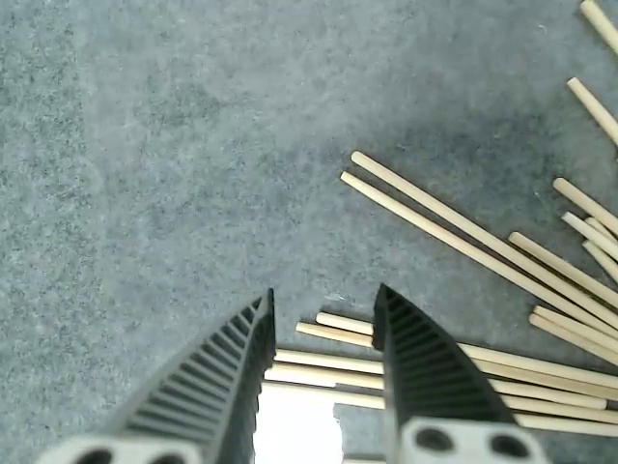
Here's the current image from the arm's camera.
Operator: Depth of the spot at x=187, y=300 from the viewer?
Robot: 238 mm
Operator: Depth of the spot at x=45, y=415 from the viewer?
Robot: 253 mm
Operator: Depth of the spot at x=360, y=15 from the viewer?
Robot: 221 mm
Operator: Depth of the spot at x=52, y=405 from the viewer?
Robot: 252 mm
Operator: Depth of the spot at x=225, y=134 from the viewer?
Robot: 232 mm
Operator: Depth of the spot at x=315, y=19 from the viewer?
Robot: 224 mm
